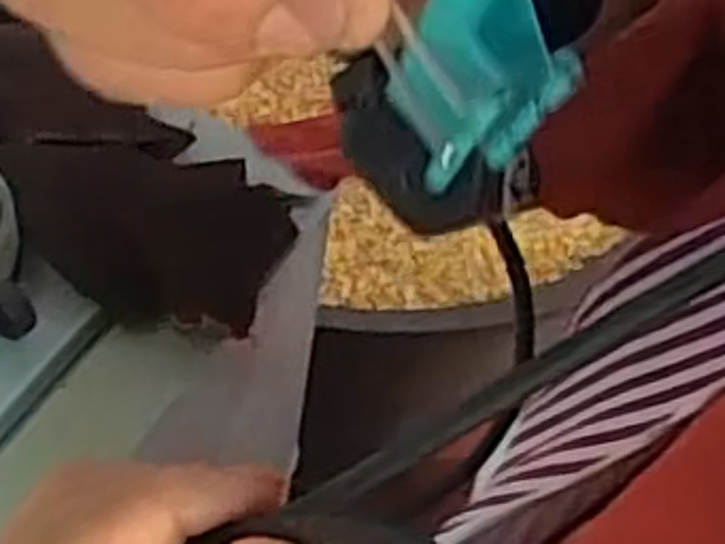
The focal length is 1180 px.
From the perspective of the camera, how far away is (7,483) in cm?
50.7

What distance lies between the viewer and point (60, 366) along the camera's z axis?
0.53 metres

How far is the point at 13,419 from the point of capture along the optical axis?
20.38 inches

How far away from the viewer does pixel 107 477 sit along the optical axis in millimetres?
227

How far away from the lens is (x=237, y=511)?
0.21 metres

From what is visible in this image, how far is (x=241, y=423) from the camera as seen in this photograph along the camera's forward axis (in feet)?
1.82
